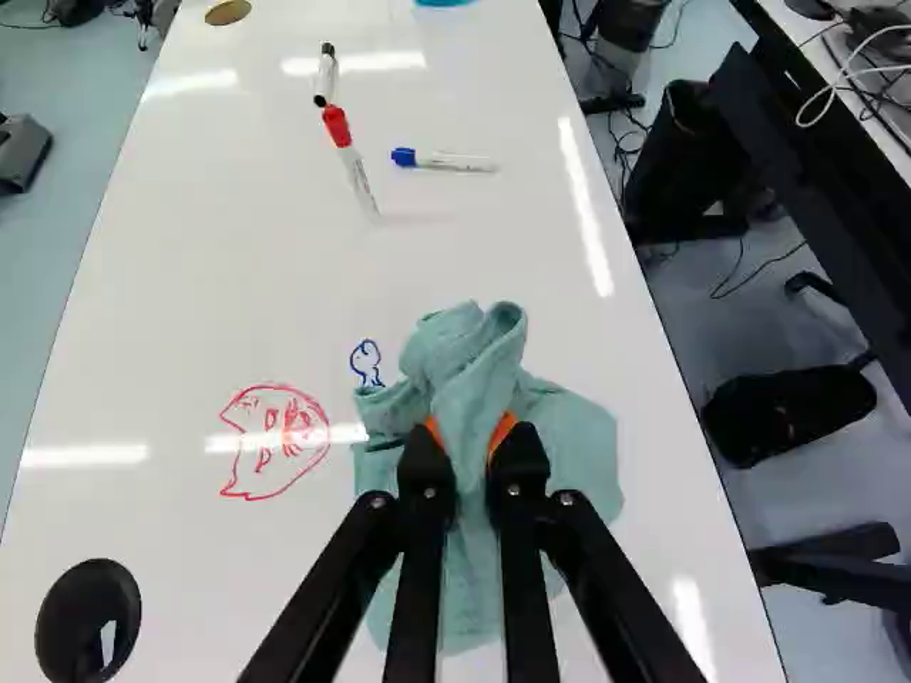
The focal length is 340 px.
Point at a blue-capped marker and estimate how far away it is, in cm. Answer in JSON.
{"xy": [406, 157], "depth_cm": 39.4}
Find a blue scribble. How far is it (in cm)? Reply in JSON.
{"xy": [365, 359], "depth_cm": 31.7}
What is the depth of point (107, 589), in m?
0.248
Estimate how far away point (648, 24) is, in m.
1.346
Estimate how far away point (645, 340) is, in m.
0.322
